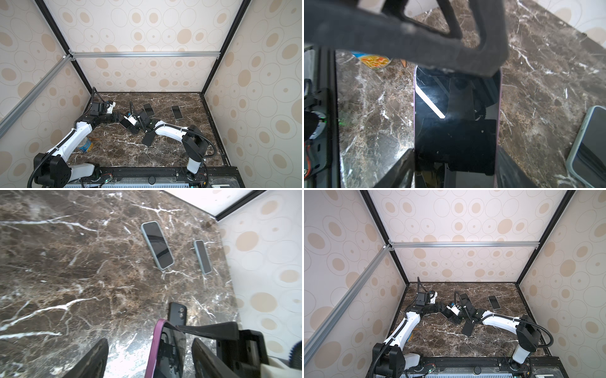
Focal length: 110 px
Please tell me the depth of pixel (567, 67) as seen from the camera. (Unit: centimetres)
27.4 cm
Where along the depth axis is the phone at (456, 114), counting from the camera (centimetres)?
8.2 cm
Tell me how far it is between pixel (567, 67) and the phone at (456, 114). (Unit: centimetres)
35.8 cm
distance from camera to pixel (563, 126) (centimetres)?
22.1 cm
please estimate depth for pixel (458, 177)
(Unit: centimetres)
8.4 cm
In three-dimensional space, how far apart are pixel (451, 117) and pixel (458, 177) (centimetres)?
4.6 cm
